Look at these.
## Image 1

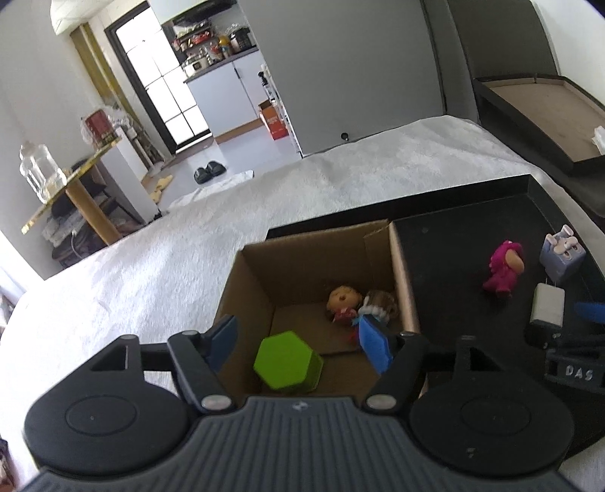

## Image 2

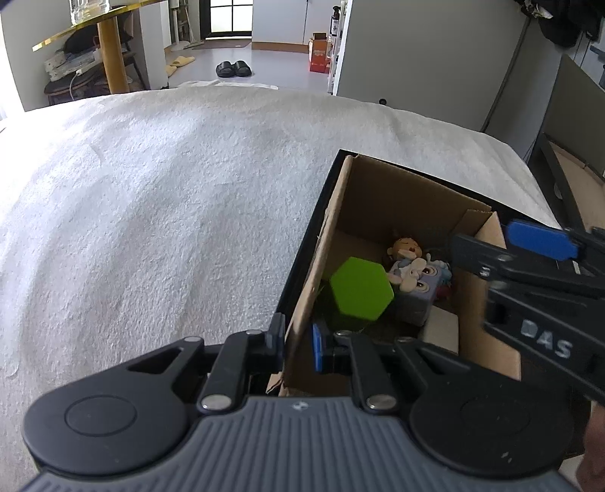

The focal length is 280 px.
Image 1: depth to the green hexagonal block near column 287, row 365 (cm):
20.9
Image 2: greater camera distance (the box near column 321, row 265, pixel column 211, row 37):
pixel column 211, row 37
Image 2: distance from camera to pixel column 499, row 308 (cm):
8.3
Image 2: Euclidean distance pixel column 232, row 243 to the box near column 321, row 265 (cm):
15.2
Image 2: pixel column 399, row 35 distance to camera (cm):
97.5
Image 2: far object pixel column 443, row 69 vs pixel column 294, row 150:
pixel column 443, row 69
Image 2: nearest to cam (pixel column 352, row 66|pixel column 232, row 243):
pixel column 232, row 243
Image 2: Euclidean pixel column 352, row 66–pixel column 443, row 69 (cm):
47.8
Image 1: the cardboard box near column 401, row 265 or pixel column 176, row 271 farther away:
pixel column 176, row 271
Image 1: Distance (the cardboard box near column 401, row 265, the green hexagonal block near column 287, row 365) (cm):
11.6
